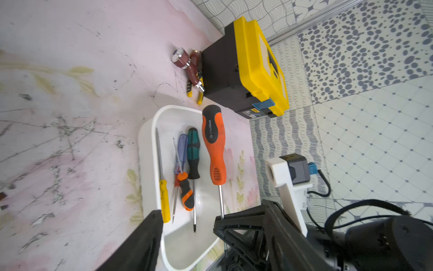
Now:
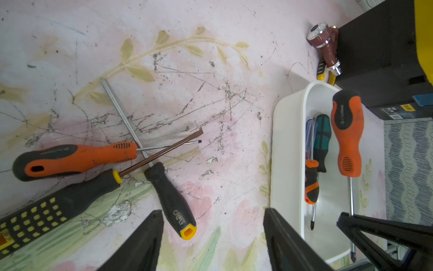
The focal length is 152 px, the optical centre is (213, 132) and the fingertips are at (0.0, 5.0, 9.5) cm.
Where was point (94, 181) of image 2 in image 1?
out of view
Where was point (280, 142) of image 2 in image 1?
[145, 168]
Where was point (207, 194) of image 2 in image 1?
[38, 266]
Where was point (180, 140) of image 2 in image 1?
out of view
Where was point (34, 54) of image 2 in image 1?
out of view
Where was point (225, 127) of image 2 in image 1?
[64, 170]
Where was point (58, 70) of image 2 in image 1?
out of view
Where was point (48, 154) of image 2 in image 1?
out of view
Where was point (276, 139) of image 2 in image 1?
[142, 164]
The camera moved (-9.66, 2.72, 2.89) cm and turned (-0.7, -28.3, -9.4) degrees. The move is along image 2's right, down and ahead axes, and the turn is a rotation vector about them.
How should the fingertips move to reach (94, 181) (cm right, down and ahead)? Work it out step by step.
In image 1: out of view, so can't triangulate
Estimated depth ≈ 13.5 cm
Right of the camera ≈ -10.6 cm
Down from the camera ≈ 4.1 cm
Offset = (right, down, depth) - fingertips = (-10.6, 4.1, 13.5) - (0.0, 5.0, 9.5) = (-10.6, -0.9, 4.0) cm
Between the fingers? no
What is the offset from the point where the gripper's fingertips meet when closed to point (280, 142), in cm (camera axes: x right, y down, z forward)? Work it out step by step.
In image 1: (145, 168)
Lens distortion: small
Without the rotation = (145, 168) rotated by (0.7, 28.3, 9.4) degrees = (220, 158)
Parallax in x = 220 - 280 = -60 px
Pixels from centre = 220 - 213 = 7 px
Depth = (focal length * move right - pixels from centre * move ahead) / parallax = (152 * (-9.66) - 7 * 2.89) / (-60) = (-1468.32 - 20.23) / (-60) = -1488.55 / (-60) = 24.8 cm
Right of the camera = (x - centre x) * depth / focal length = (280 - 213) * 24.8 / 152 = 10.9 cm
Down from the camera = (y - centre y) * depth / focal length = (142 - 132) * 24.8 / 152 = 1.6 cm
Offset = (right, down, depth) - fingertips = (10.9, 1.6, 24.8) - (0.0, 5.0, 9.5) = (10.9, -3.4, 15.3) cm
Between the fingers? no
